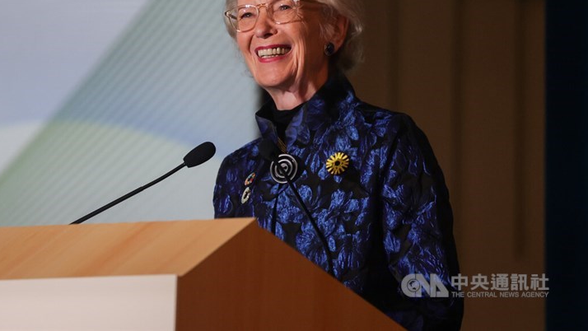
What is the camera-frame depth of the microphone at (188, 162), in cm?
642.0
